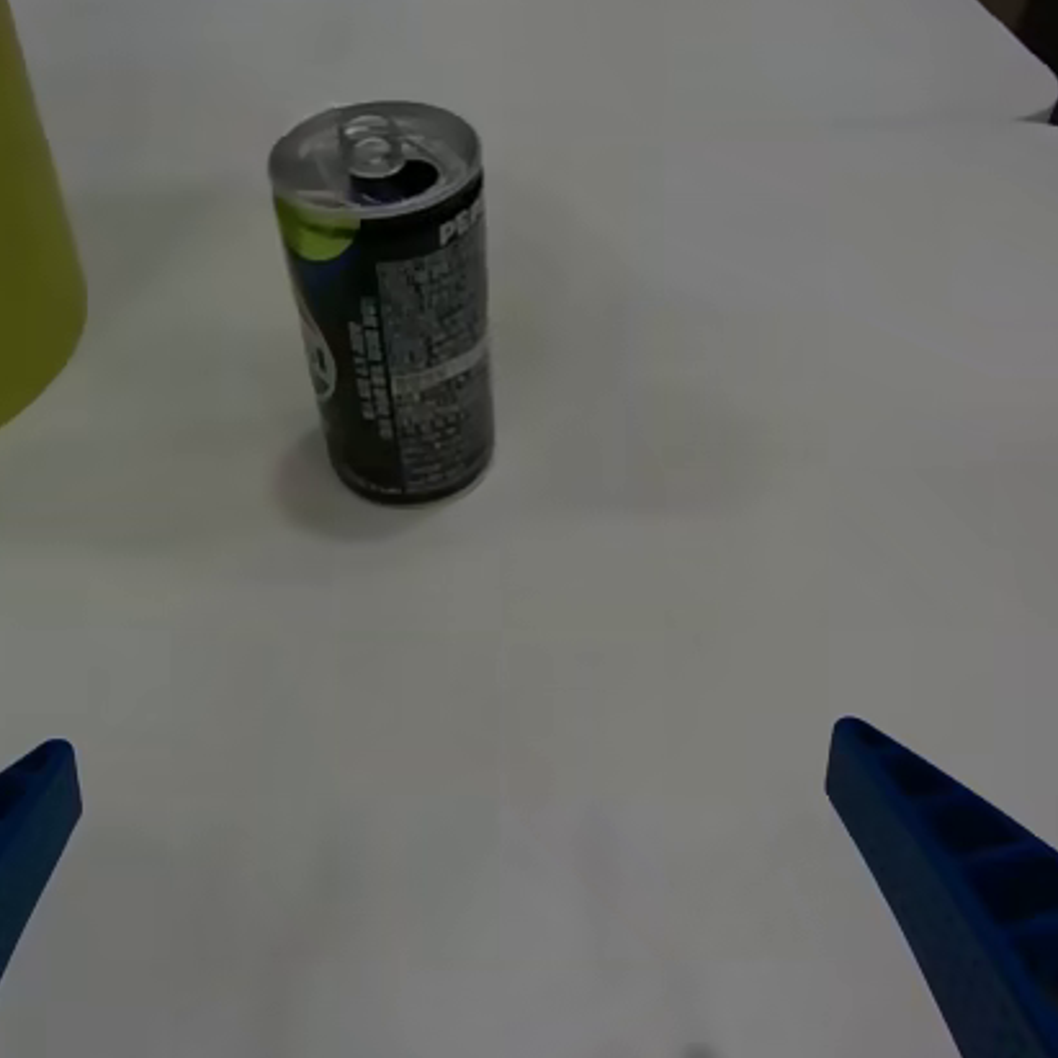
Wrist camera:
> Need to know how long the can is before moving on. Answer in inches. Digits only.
4.4
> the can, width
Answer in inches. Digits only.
1.9
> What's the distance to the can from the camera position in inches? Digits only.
9.7
